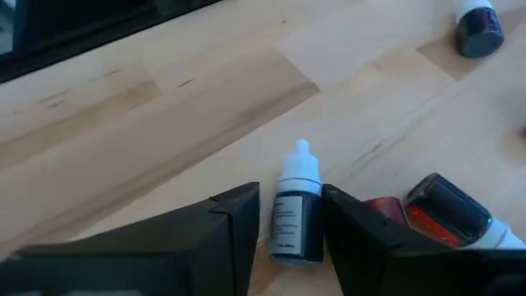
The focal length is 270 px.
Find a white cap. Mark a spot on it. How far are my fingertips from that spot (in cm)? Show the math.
Where the fingertips would meet: at (293, 194), depth ≈ 10.9 cm
White cap: at (300, 179), depth ≈ 10.4 cm
Ahead = object depth - fingertip depth = 10.4 - 10.9 = -0.5 cm
Right of the fingertips ≈ 0.2 cm
Down from the fingertips ≈ -0.7 cm
Total distance = sqrt(ahead^2 + right^2 + down^2) = sqrt((-0.5)^2 + 0.2^2 + (-0.7)^2) = 0.9 cm
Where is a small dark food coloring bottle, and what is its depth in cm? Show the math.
Position in the image: (297, 238)
Edge pixels: (274, 203), (320, 203)
Apparent size = 320 - 274 = 46 px
Real size ≈ 1.7 cm
Distance = focal length * real size / apparent size = 270 * 1.7 / 46 = 10.0 cm
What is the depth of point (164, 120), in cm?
12.7
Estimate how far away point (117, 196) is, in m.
0.108
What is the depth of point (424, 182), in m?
0.103
